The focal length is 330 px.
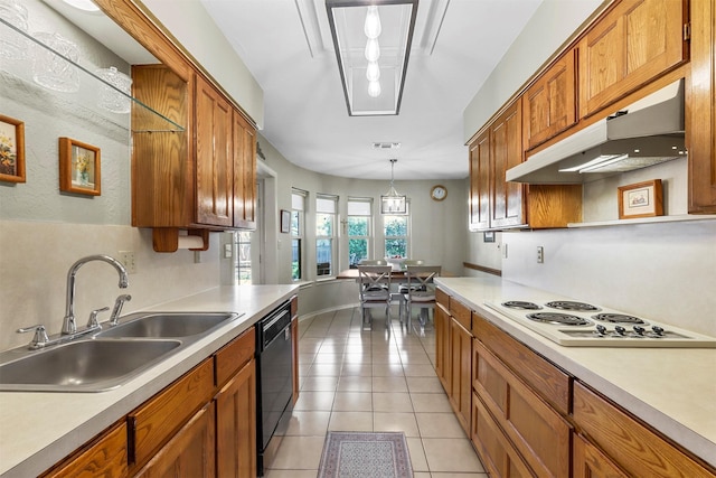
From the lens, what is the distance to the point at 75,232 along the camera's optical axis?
4.36 ft

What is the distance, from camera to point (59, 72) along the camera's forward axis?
1.13m

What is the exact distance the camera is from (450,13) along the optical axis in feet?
5.90

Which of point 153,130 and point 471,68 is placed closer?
point 153,130

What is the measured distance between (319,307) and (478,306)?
4.08 m

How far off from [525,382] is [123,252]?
6.13 feet

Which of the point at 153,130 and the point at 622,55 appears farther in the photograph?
the point at 153,130

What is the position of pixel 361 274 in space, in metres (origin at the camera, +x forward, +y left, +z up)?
(4.75, -0.06, -0.51)

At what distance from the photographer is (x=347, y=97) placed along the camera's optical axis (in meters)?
2.38

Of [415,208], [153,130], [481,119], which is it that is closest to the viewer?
[153,130]

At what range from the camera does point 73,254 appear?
51.8 inches

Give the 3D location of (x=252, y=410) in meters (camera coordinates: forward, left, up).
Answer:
(1.63, 0.52, -0.83)

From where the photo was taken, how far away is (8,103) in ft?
3.59

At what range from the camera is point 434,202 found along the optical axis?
6.60m

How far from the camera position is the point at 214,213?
1.93m

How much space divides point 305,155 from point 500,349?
3.85 m

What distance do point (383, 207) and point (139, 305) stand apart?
4.08 meters

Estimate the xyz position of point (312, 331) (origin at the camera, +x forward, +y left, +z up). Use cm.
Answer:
(459, 62, -128)

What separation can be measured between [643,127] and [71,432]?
166cm

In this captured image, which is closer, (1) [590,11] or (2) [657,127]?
(2) [657,127]

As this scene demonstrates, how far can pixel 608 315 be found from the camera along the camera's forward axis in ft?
4.96

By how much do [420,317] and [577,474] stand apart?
3982mm

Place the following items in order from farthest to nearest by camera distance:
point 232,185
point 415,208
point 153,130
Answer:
point 415,208, point 232,185, point 153,130
